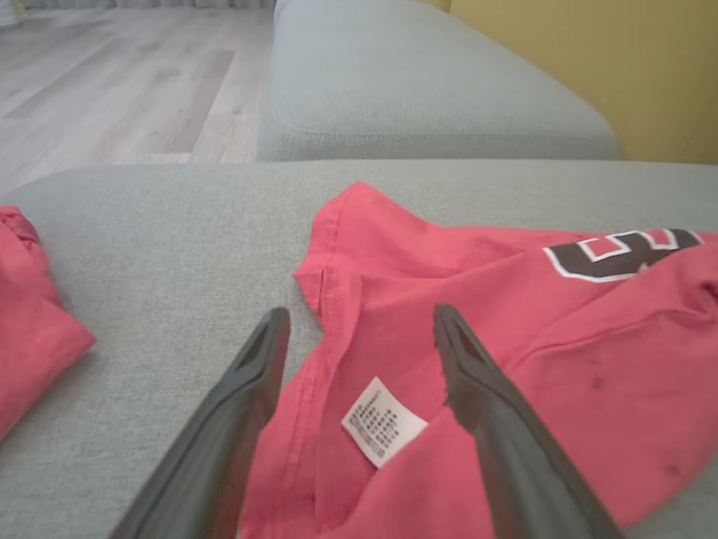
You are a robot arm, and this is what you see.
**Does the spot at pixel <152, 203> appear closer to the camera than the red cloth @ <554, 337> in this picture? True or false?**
False.

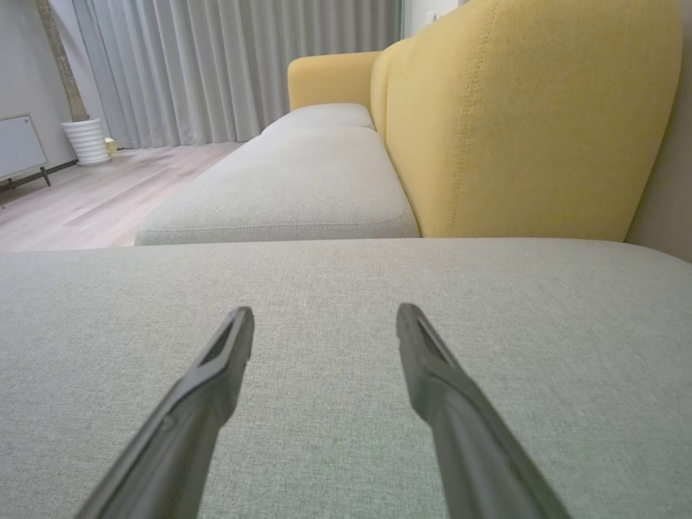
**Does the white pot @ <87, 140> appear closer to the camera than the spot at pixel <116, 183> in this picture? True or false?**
False.

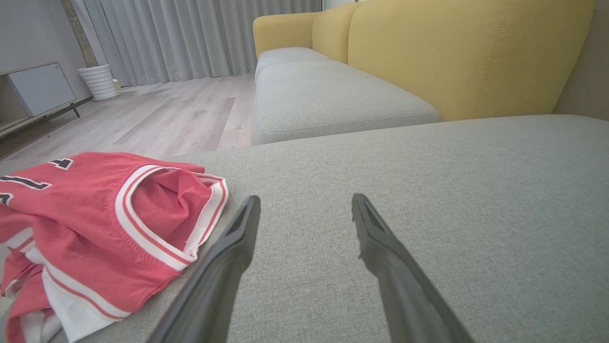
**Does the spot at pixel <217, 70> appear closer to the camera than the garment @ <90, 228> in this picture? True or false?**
False.

